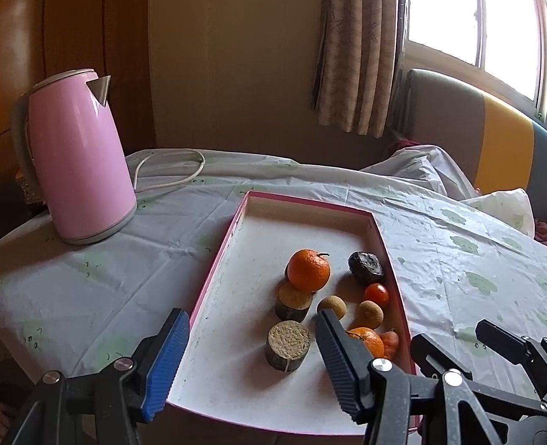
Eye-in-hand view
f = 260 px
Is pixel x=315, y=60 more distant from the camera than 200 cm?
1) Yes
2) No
2)
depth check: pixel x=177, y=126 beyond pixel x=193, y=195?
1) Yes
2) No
1)
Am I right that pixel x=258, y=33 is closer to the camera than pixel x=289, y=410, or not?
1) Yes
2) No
2)
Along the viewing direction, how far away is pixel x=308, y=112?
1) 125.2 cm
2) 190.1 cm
1)
